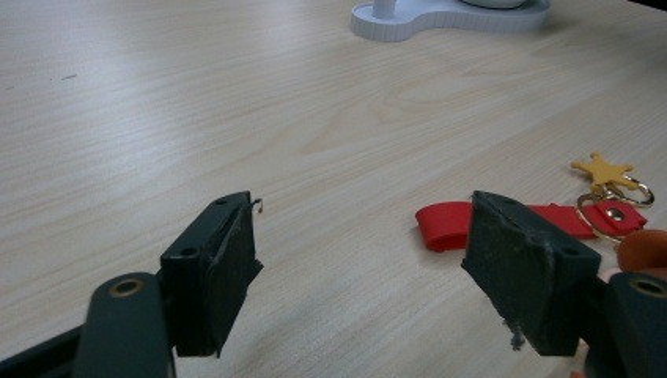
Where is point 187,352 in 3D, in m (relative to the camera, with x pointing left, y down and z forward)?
(0.030, 0.033, 0.069)

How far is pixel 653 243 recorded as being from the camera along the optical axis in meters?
0.121

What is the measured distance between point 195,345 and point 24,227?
124 mm

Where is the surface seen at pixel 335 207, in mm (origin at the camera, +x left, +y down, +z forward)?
(-1, 8, 160)

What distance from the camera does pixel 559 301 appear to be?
0.066m

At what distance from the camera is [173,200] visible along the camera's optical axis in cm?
15.7

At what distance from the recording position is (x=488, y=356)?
0.381 ft

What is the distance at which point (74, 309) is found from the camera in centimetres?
11.8

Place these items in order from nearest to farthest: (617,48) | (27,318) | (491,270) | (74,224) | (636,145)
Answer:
1. (491,270)
2. (27,318)
3. (74,224)
4. (636,145)
5. (617,48)

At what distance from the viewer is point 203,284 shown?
0.215 ft

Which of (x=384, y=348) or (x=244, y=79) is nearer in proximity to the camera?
(x=384, y=348)

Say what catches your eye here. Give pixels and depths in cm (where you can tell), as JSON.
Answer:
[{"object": "ring", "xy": [611, 216]}, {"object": "red strap", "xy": [445, 226], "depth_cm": 13.9}]

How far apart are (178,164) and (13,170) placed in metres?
0.076

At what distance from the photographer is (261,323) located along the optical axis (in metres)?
0.119

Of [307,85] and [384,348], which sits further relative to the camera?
[307,85]

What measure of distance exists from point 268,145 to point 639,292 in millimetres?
164

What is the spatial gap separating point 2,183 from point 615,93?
1.289 ft

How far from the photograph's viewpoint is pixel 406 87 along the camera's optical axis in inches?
9.72
